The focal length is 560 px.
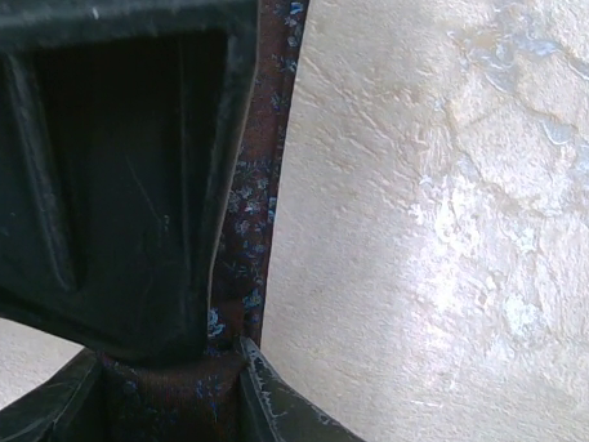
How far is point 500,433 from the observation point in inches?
6.27

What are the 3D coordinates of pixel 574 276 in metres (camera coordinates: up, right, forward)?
(-0.016, 0.077, 0.168)

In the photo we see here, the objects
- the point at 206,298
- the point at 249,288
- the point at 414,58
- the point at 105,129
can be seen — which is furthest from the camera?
the point at 414,58

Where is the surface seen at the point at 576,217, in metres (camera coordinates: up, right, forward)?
(0.001, 0.078, 0.171)

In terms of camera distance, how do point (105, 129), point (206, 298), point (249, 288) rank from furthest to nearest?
point (249, 288) > point (206, 298) > point (105, 129)

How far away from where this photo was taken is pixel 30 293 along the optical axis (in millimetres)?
81

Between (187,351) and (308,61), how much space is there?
101 mm

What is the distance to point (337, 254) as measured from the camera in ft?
0.53

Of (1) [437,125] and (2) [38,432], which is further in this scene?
(1) [437,125]

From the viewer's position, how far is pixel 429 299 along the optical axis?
0.16 meters

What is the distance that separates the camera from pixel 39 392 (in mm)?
93

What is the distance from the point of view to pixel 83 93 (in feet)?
0.21

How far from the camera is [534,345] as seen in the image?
0.16m

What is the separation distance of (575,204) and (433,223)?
4.0 centimetres

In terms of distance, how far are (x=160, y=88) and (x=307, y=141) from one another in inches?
3.97

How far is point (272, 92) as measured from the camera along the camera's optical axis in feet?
0.54

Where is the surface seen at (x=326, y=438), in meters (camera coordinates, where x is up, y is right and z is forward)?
(-0.032, 0.005, 0.081)

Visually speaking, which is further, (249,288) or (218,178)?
(249,288)

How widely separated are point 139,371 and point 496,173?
115mm

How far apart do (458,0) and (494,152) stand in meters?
0.05

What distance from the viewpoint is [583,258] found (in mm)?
169

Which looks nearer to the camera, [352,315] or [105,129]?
[105,129]
